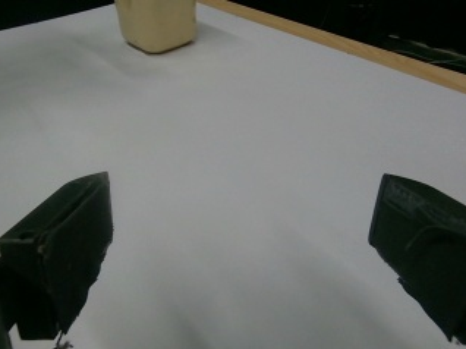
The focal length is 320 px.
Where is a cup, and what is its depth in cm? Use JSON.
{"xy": [157, 22], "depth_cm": 37.4}
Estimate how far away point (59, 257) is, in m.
0.07
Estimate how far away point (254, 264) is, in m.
0.19
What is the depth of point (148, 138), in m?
0.28
